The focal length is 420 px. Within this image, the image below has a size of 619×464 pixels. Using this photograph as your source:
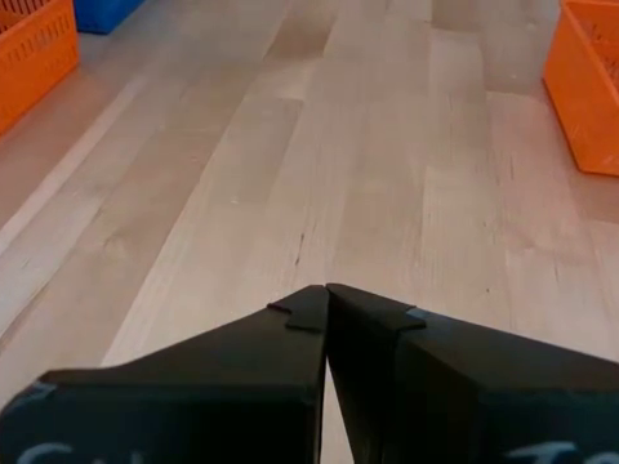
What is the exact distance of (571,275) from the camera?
23.5 cm

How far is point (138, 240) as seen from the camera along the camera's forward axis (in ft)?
0.747

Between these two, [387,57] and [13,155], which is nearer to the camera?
[13,155]

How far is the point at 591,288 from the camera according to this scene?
0.230 m

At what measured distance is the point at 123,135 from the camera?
0.929 feet

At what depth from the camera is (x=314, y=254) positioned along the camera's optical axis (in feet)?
0.758

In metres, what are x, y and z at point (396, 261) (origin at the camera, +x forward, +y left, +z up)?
(0.233, -0.047, -0.016)

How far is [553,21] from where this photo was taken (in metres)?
0.441

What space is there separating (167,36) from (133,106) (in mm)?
109

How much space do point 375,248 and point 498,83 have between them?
21.7 centimetres

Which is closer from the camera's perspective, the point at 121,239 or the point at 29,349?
the point at 29,349

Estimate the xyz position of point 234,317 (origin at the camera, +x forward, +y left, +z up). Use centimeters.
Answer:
(20.3, 3.7, -4.2)

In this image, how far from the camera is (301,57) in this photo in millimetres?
366

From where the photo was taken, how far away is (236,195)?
0.255m

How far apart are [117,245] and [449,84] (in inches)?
11.27

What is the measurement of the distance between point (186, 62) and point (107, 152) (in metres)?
0.124

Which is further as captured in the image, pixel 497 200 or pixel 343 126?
pixel 343 126

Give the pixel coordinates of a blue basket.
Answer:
(103,12)
